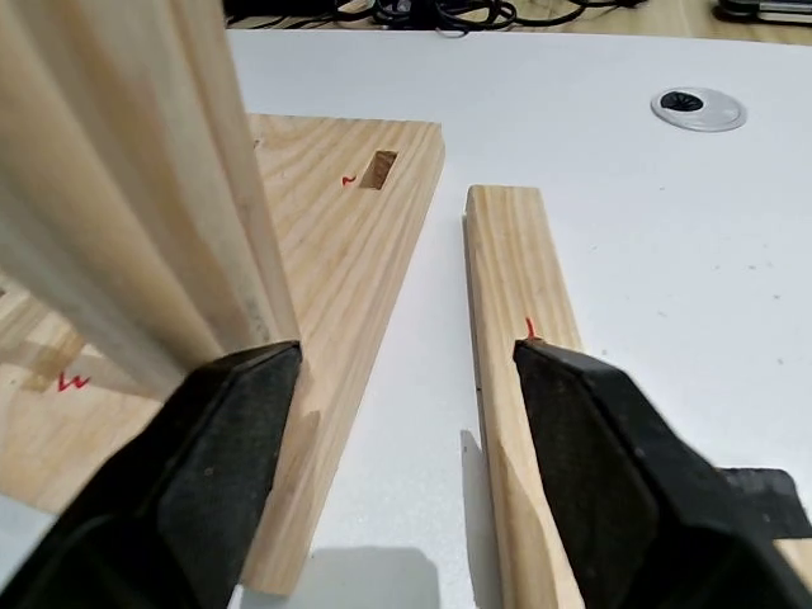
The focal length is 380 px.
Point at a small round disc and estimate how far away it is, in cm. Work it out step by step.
Location: (694, 108)
Endpoints: (652, 109), (745, 109)
Size in the image = 745 - 652 = 93 px
Real size: about 6.0 cm
Distance = focal length * real size / size in the image = 380 * 6.0 / 93 = 24.5 cm
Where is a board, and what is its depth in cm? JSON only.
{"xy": [348, 229], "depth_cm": 18.3}
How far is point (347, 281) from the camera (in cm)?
16.4
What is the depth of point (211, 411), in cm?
6.2
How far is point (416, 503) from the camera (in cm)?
13.4
